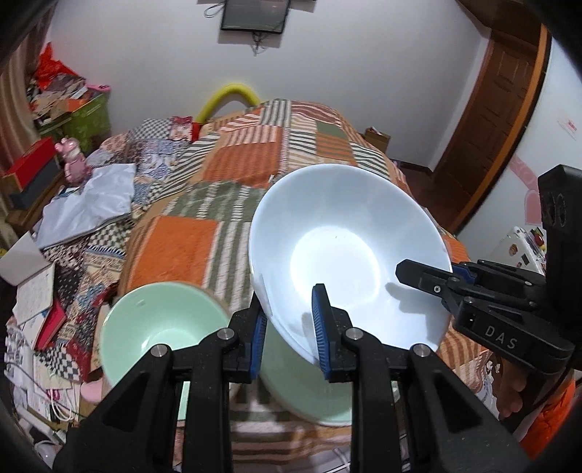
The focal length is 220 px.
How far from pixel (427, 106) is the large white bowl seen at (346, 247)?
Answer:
Approx. 222 centimetres.
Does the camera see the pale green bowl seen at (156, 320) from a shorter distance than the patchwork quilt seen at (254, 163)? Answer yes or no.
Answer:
Yes.
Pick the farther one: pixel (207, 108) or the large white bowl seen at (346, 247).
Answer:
Pixel (207, 108).
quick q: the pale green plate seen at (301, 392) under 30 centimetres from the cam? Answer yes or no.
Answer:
Yes.
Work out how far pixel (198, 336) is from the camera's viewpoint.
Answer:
Approx. 21 centimetres.
